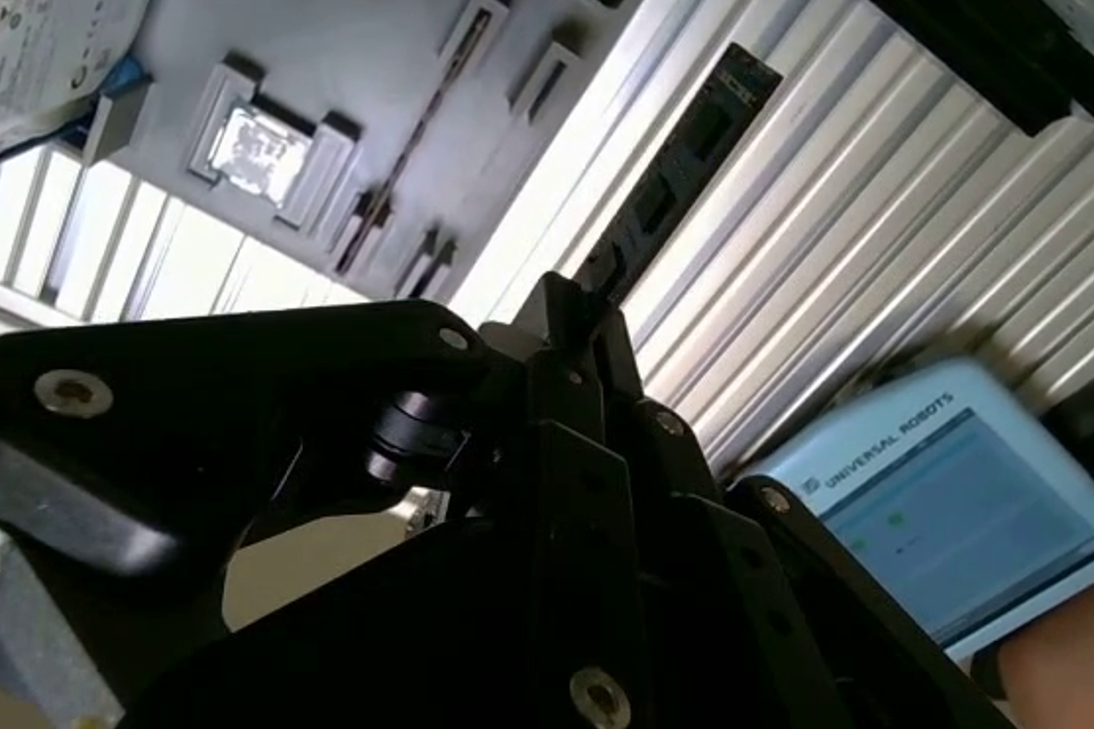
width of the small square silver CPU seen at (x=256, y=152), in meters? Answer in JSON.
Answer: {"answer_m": 0.038}
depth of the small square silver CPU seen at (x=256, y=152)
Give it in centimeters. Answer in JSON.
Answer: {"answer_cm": 34.4}
